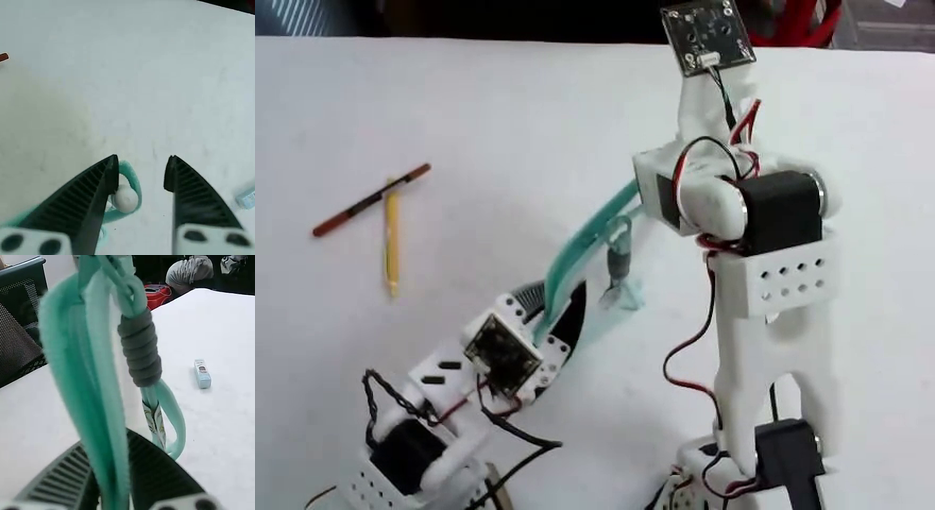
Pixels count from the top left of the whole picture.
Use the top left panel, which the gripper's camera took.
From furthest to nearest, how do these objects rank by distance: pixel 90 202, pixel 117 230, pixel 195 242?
pixel 117 230
pixel 90 202
pixel 195 242

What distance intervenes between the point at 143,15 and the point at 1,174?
321 millimetres

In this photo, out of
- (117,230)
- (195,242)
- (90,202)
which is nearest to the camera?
(195,242)

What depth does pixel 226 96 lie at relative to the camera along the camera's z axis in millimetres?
362

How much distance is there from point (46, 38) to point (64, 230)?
0.359 metres

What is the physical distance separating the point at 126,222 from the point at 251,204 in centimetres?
16.7

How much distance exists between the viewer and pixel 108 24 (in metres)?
0.387

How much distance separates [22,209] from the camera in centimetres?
31.6

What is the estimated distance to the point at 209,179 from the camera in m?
0.332

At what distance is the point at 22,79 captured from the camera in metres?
0.361

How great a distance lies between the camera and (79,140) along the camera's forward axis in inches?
13.43

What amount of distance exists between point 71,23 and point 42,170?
23.4 centimetres

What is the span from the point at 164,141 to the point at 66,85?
168 mm

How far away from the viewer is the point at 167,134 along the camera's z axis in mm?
346

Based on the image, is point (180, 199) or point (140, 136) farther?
point (140, 136)

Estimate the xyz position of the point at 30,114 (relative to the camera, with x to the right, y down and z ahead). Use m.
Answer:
(-0.141, -0.019, 0.349)

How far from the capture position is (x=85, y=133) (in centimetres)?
34.4

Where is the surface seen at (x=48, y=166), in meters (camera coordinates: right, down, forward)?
(-0.109, 0.054, 0.332)

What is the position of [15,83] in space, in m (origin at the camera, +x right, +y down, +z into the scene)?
(-0.166, -0.065, 0.359)

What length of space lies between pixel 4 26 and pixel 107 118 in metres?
0.223

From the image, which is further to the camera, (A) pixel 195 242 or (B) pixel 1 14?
(B) pixel 1 14

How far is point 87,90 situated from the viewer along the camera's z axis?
36.0cm

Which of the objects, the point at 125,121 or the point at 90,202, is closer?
the point at 90,202
